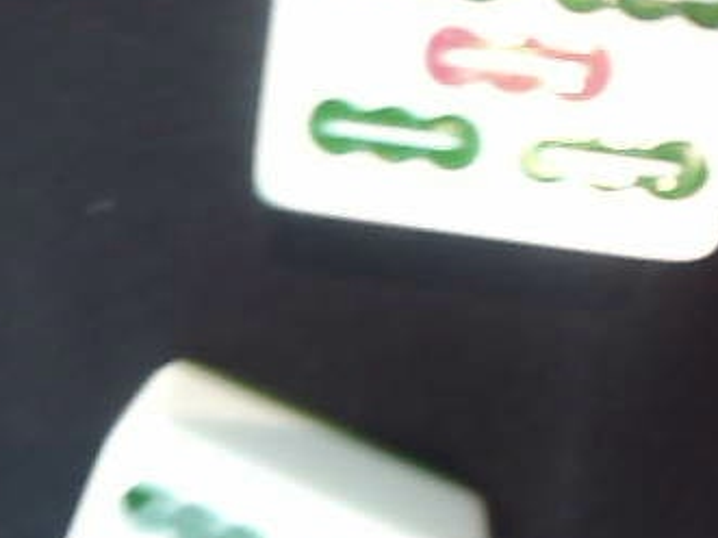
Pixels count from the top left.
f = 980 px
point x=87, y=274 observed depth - 124 mm
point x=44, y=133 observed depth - 120 mm
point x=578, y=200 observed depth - 96 mm
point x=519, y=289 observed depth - 119 mm
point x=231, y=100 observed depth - 116 mm
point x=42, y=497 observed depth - 133 mm
